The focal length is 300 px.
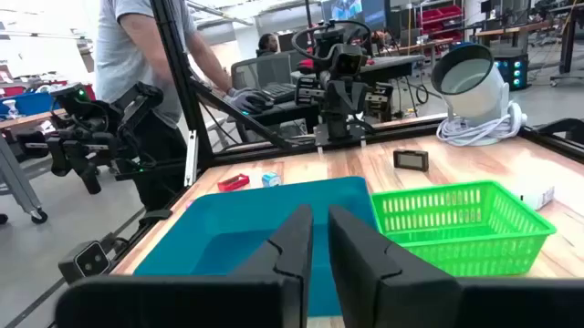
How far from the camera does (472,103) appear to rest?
1.880ft

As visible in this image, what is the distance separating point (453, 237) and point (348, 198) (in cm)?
14.0

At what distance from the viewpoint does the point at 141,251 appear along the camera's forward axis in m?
0.464

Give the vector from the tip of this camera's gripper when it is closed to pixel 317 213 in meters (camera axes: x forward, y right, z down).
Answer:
(0.330, 0.025, 0.052)

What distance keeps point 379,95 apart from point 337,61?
0.104 m

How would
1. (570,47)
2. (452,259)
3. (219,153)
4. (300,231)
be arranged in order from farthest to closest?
(570,47), (219,153), (452,259), (300,231)

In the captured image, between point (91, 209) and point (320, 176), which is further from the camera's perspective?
point (91, 209)

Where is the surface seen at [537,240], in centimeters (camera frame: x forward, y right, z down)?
(26.6, 22.1, 6.7)

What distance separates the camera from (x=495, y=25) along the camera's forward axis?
3429 millimetres

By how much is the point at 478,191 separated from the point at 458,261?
0.399 ft

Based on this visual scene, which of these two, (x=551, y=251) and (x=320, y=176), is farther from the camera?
(x=320, y=176)

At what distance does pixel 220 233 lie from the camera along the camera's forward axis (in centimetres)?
46.7

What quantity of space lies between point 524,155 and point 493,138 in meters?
0.078

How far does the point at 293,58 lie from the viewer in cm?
171.8

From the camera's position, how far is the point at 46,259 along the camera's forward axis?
6.094 ft

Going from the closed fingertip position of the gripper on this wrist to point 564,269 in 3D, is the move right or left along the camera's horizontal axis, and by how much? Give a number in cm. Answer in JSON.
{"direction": "right", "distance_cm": 25.6}

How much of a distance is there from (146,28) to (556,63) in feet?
15.219

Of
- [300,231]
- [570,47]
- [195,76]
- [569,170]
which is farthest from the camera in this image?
[570,47]

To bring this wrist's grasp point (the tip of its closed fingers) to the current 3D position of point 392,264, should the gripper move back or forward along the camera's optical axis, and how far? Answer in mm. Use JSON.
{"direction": "back", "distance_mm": 46}

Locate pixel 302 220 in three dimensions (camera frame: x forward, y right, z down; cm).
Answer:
(9.0, 0.3, 1.6)

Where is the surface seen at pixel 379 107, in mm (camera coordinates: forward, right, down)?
(579, 168, -115)

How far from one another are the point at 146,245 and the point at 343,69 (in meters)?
0.461

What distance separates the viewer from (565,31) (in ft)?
10.584

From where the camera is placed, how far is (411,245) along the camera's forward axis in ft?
0.900

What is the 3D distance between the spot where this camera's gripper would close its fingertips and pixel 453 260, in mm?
235

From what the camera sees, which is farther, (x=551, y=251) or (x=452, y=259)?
(x=551, y=251)

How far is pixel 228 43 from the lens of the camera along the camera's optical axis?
3438mm
